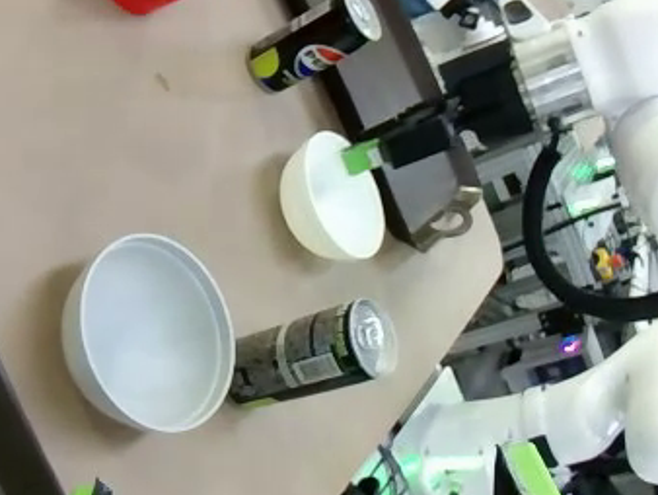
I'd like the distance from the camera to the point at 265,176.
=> 60.1cm
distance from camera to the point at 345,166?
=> 64.2cm
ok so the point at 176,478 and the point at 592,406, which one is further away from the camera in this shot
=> the point at 592,406
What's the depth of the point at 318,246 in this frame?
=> 60.1cm
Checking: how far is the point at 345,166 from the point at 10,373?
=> 37.3cm
